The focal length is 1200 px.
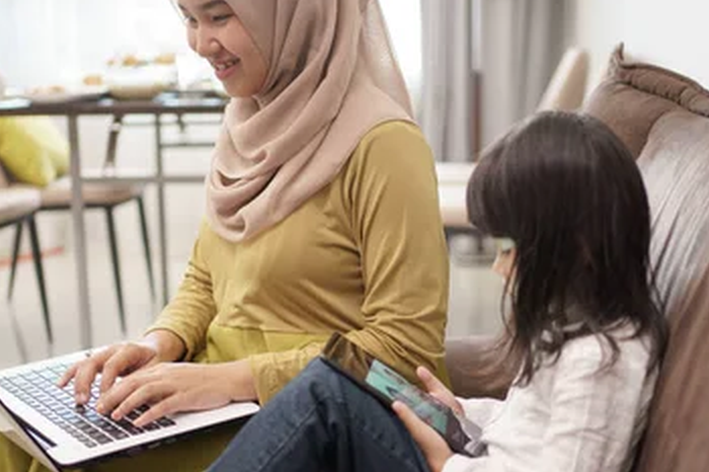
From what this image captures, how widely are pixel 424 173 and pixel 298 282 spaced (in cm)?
21

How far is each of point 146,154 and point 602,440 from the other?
4.26m

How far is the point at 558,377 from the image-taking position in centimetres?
113

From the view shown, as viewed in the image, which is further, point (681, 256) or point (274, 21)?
point (274, 21)

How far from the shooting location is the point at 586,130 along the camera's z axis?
116cm

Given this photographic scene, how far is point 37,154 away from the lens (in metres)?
3.86

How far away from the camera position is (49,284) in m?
4.60

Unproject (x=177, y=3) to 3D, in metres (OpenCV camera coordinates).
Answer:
(-0.23, -0.31, 1.61)

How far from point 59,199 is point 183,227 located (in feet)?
4.73

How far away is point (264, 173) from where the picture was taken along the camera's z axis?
1534 millimetres

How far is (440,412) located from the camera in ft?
4.30

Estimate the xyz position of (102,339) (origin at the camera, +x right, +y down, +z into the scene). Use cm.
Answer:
(-78, 32, 372)

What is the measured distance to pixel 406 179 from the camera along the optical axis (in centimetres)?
144

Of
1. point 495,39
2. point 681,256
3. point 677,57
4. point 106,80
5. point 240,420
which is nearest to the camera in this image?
point 681,256

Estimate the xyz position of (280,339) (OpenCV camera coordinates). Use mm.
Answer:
(-92, 129, 1496)

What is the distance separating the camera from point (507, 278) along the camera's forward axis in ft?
3.91

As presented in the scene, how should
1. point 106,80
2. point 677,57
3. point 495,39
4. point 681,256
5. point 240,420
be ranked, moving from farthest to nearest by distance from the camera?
point 495,39, point 106,80, point 677,57, point 240,420, point 681,256

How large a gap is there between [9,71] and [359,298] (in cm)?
390

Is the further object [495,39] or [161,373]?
[495,39]

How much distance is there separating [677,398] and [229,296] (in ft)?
2.25

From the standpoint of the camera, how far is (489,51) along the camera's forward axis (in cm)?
467

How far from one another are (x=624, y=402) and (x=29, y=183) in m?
3.06

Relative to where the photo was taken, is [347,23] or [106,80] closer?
[347,23]
